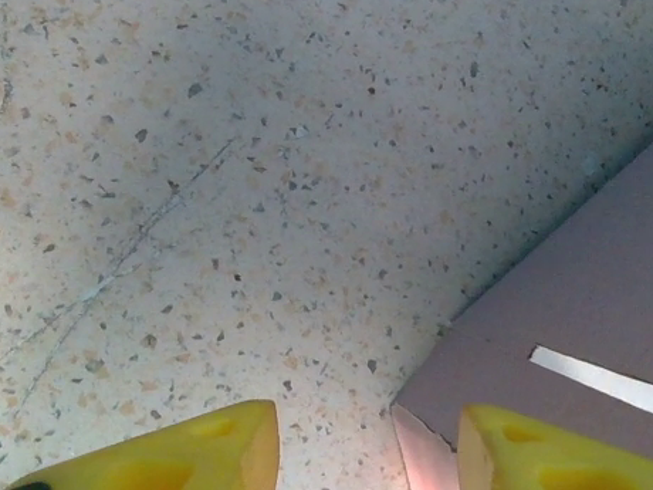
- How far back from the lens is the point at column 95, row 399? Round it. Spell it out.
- fourteen centimetres
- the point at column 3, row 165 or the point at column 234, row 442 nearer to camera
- the point at column 234, row 442
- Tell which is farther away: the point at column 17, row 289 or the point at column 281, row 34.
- the point at column 281, row 34
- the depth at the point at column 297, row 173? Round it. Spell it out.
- sixteen centimetres
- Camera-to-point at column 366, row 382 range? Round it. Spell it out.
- seventeen centimetres
